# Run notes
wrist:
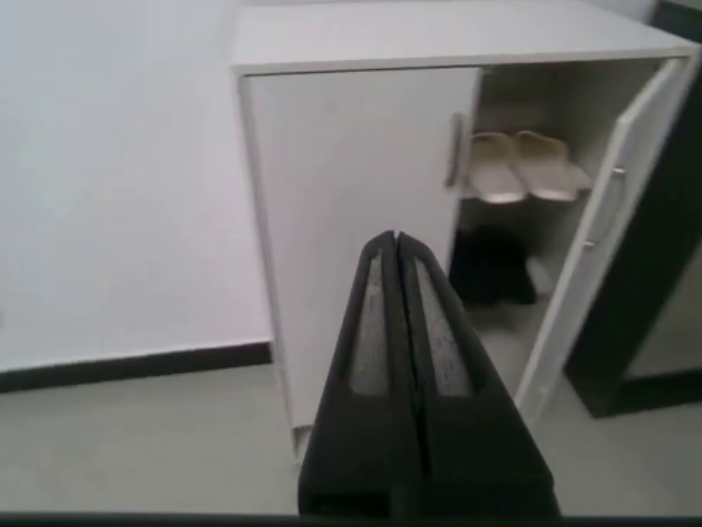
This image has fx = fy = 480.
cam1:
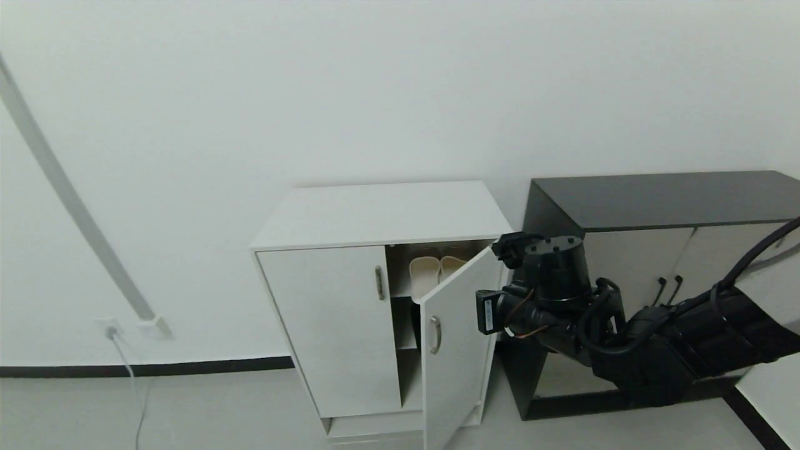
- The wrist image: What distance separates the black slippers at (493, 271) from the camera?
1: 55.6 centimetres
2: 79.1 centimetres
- 2: 79.1 centimetres
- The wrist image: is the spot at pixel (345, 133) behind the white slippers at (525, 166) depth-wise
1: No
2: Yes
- 1: No
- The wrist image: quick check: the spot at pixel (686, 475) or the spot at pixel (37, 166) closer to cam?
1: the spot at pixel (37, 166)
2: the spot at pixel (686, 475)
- 1: the spot at pixel (37, 166)
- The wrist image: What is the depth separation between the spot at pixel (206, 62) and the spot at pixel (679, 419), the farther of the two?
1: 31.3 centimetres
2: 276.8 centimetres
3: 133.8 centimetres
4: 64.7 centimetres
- 1: 31.3 centimetres
